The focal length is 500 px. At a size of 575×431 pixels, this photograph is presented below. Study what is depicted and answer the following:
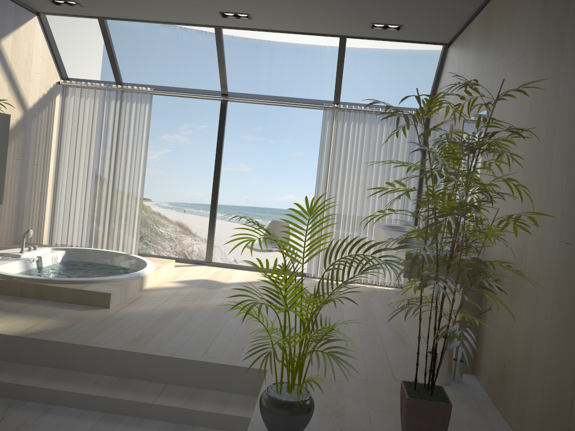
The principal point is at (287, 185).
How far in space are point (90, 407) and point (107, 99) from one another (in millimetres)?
4149

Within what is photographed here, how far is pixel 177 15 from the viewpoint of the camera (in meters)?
5.19

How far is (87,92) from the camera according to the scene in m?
6.12

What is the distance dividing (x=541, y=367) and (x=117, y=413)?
7.52 feet

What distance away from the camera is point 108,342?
326 centimetres

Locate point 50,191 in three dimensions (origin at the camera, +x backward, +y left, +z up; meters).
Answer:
(-6.25, 2.97, -0.07)

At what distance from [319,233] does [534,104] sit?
3.47m

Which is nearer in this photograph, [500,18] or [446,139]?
[446,139]

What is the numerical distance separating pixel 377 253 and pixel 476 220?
3.70 metres

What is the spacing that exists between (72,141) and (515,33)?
5107 mm

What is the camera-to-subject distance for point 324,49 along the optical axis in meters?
16.2

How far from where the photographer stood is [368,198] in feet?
19.2

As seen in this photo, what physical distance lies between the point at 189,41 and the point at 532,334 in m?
15.0

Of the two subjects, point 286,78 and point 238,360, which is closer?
point 238,360

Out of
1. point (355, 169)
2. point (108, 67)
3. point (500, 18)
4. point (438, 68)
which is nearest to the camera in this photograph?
point (500, 18)

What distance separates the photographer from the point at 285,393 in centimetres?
230

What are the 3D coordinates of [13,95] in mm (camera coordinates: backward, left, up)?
(-5346, 2944, 969)

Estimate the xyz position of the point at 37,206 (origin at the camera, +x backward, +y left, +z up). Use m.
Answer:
(-6.00, 3.01, -0.25)

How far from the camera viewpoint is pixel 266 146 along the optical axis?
53.7 feet

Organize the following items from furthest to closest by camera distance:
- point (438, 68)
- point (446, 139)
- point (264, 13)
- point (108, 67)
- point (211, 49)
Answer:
point (211, 49) > point (108, 67) > point (438, 68) > point (264, 13) > point (446, 139)

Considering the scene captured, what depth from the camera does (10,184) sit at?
17.9 ft

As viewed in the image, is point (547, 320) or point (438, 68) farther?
point (438, 68)

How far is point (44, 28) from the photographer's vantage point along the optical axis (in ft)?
18.8
